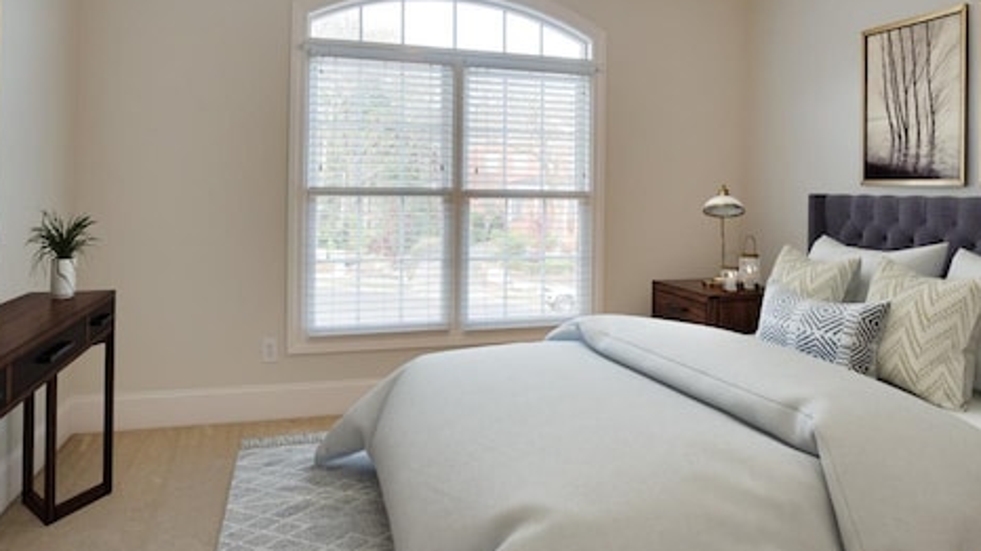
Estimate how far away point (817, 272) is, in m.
2.86
